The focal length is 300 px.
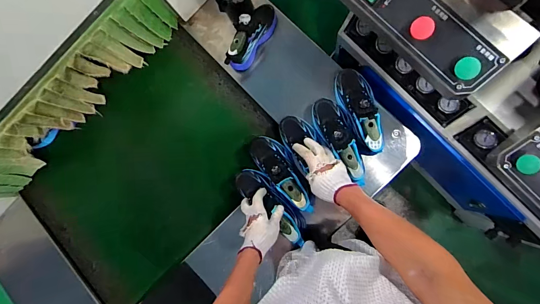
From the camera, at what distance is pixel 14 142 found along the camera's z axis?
831 mm

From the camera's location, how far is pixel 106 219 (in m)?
1.006

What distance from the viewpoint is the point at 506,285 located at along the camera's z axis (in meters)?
1.271

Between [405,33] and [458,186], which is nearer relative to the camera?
[405,33]

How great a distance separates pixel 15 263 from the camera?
3.238ft

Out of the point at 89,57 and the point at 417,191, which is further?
the point at 417,191

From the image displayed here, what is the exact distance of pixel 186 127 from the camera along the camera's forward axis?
3.280 ft

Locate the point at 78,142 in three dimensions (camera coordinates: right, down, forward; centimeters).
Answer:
(-64.9, -3.1, 101.5)

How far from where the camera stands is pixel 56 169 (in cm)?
101.1

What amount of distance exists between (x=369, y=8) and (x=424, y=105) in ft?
1.263

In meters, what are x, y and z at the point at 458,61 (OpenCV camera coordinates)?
(0.349, -0.167, 0.553)

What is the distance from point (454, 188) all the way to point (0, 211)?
1557 mm

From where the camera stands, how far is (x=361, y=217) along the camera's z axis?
1.830ft

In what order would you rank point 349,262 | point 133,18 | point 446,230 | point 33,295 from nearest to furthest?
point 349,262 → point 133,18 → point 33,295 → point 446,230

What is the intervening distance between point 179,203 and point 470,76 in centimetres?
85.2

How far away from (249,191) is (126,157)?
0.500 meters

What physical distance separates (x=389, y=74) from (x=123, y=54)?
30.99 inches

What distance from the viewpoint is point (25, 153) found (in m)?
0.874

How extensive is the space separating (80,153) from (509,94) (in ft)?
4.224

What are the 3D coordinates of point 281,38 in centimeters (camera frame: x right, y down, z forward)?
(3.5, -34.0, 90.0)

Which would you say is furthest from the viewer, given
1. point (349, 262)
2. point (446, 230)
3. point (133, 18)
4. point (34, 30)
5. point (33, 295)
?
point (446, 230)

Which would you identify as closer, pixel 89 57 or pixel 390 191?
pixel 89 57

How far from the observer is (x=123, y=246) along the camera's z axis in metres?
0.984
